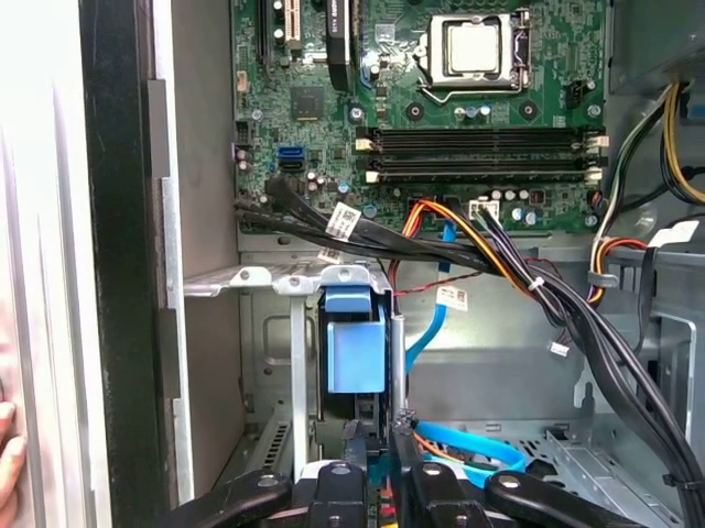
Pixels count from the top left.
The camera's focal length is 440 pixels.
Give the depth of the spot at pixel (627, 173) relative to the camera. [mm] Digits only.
296

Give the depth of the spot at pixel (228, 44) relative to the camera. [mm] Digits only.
283

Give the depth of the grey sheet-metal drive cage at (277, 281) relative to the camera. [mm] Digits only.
157

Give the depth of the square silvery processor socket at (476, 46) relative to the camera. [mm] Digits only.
279

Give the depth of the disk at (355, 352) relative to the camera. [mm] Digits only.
160

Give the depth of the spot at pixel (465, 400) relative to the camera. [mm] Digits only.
323

